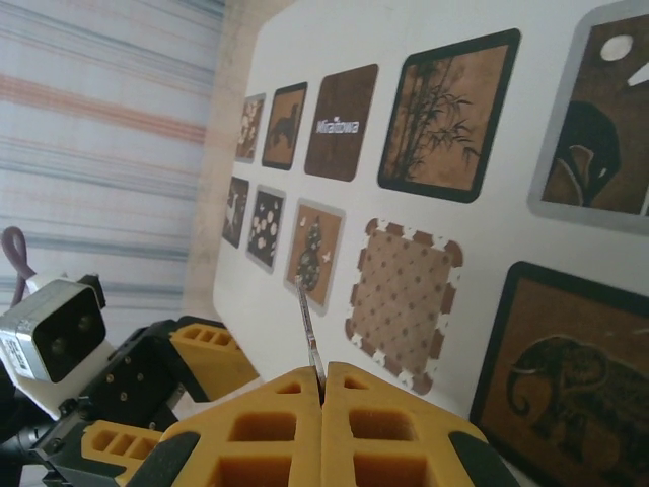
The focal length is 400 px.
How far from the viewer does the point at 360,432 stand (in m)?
0.074

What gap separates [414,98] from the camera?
4.40 inches

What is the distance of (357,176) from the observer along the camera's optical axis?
132mm

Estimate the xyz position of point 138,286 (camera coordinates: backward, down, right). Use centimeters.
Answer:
(-72.3, 8.3, -33.4)

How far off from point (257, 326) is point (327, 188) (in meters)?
0.082

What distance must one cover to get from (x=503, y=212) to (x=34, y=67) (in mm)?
755

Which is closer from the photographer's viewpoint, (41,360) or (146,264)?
(41,360)

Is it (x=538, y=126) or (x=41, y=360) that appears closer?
(x=538, y=126)

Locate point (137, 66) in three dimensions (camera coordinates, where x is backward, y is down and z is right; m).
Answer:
(-0.674, -0.297, -0.314)

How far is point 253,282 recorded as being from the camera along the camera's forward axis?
20.1 cm

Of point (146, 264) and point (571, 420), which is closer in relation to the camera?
point (571, 420)

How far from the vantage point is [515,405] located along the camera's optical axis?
7.8 cm

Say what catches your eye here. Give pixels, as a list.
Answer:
- thin metal key [307,331]

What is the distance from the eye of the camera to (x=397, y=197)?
0.114 m

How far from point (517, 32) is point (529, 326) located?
62mm

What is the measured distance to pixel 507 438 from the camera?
7.9 cm

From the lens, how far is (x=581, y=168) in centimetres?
7.1

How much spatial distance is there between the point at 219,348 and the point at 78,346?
3.09 inches
